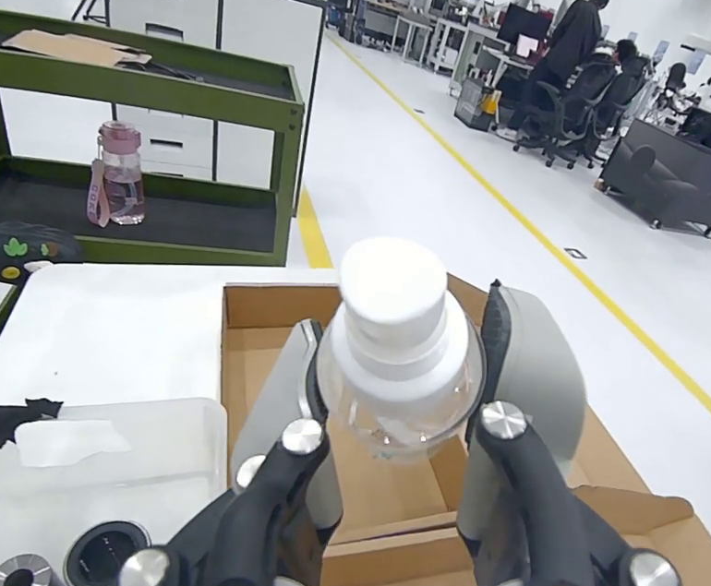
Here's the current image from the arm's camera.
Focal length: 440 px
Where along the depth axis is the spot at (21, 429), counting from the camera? about 34.8 cm
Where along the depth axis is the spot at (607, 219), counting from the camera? about 315.8 cm
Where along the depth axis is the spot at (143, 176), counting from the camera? about 119.7 cm
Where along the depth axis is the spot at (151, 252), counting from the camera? about 95.2 cm
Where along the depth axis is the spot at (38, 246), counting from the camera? about 78.8 cm
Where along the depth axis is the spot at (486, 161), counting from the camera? about 361.1 cm
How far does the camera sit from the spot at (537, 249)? about 241.1 cm
